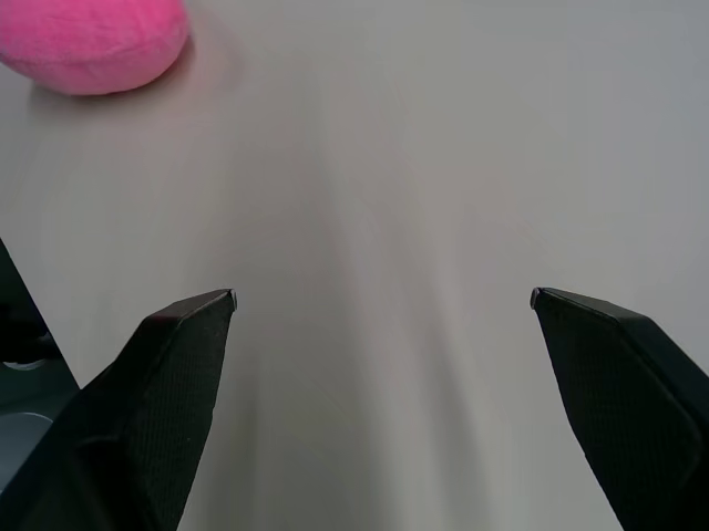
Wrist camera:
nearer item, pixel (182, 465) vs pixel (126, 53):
pixel (182, 465)
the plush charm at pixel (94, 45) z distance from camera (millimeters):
196
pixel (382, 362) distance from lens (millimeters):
169
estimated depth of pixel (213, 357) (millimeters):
88
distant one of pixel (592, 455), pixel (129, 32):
pixel (129, 32)
